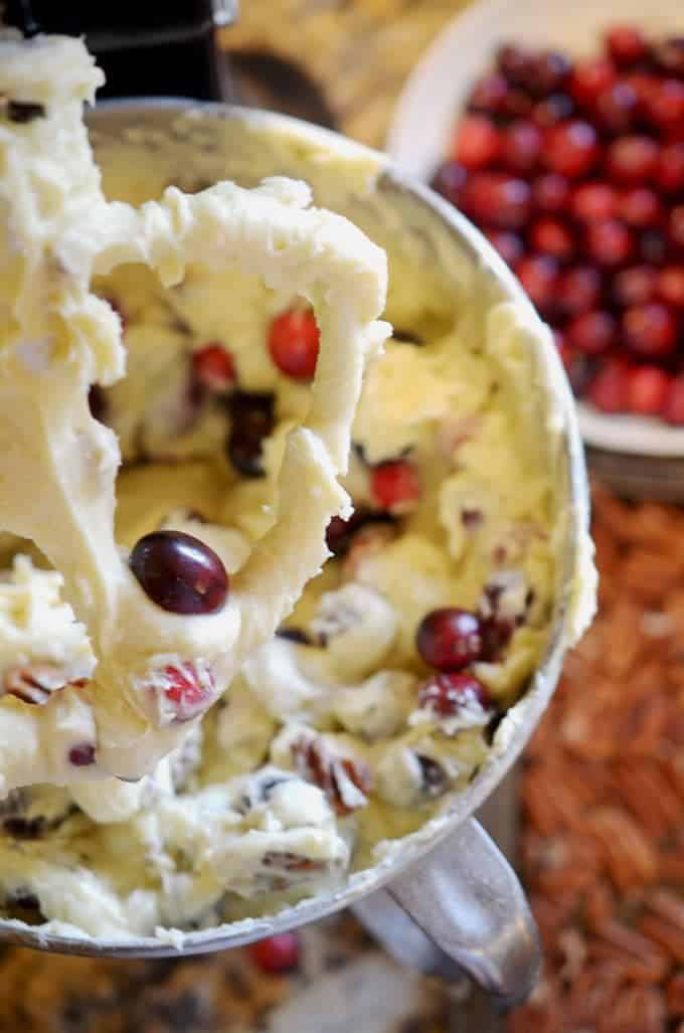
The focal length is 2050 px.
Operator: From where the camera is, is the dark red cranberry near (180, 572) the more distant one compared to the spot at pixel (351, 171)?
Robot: no
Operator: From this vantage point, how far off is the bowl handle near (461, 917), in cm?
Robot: approximately 43.4 centimetres
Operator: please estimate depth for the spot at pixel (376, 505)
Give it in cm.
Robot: approximately 49.7 centimetres
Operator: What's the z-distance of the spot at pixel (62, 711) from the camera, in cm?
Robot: approximately 39.7 centimetres
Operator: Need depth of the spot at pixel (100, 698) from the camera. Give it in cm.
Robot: approximately 39.5 centimetres
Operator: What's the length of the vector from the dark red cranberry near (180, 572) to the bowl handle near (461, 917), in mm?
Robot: approximately 108 millimetres
